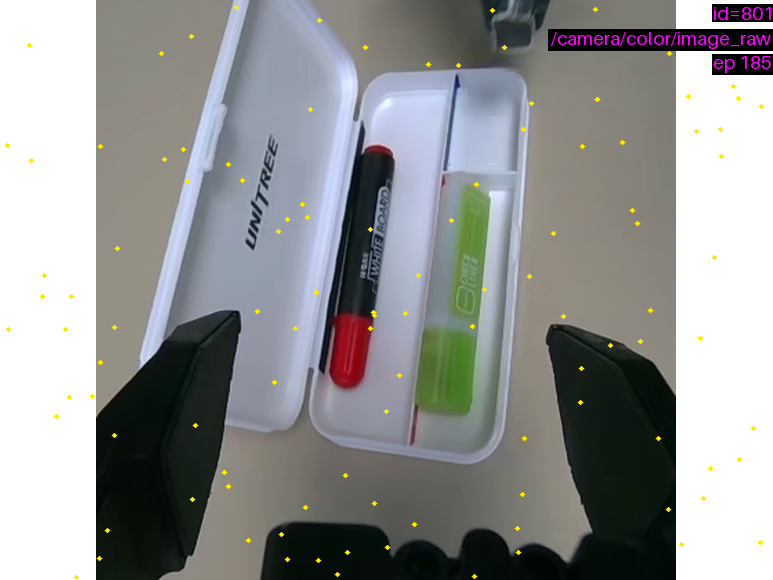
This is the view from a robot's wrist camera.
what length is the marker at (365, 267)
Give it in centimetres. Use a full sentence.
Physically, the marker at (365, 267) is about 12.6 centimeters in length.

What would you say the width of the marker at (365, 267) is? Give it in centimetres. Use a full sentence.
Side to side, the width of the marker at (365, 267) is about 1.7 centimeters.

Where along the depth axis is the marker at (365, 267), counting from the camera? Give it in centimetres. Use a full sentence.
The marker at (365, 267) appears at a camera distance of 26.4 centimeters.

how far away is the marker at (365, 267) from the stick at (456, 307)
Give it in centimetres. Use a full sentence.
The real-world distance between the stick at (456, 307) and the marker at (365, 267) is approximately 5.0 centimeters.

